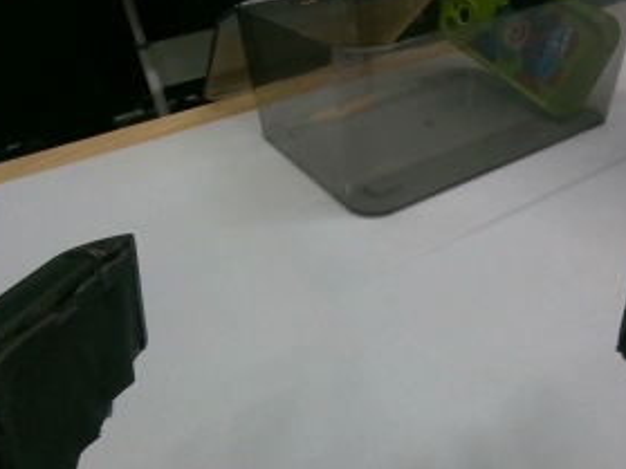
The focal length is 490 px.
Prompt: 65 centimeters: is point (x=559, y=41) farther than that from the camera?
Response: No.

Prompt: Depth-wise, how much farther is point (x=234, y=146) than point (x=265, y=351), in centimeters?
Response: 16.9 centimeters.

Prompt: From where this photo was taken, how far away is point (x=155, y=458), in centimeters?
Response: 18.6 centimeters.

